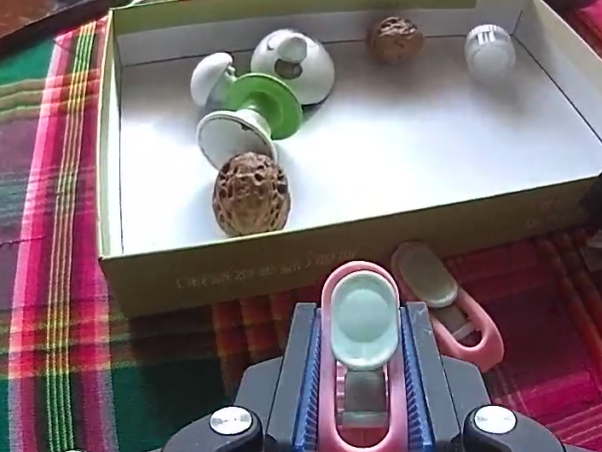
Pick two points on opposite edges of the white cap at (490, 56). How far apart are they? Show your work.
True size: about 3.2 cm
Edges: (490, 24), (490, 84)
Size in pixels = 84 - 24 = 60 px
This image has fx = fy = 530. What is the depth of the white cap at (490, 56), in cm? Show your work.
Distance from the camera = focal length * true size / size in pixels = 530 * 3.2 / 60 = 28.3 cm
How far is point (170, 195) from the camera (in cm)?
19.7
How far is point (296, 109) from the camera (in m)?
0.206
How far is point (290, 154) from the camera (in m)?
0.221
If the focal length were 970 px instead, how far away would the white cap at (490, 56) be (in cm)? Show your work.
Distance from the camera = focal length * true size / size in pixels = 970 * 3.2 / 60 = 51.7 cm
